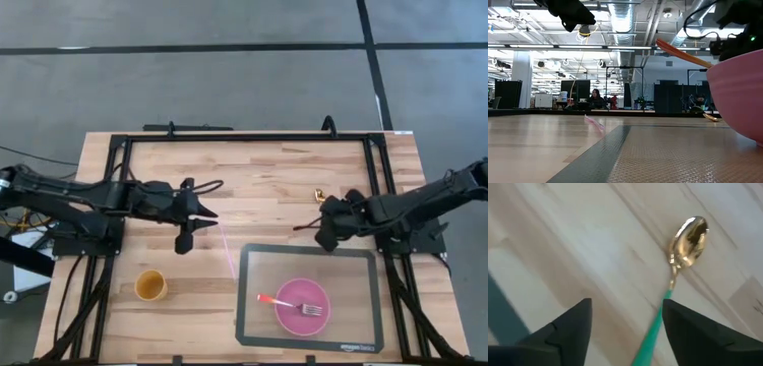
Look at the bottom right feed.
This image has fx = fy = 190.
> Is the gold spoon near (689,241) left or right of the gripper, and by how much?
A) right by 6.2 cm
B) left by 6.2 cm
A
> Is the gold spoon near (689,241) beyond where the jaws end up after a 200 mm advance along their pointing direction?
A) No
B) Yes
A
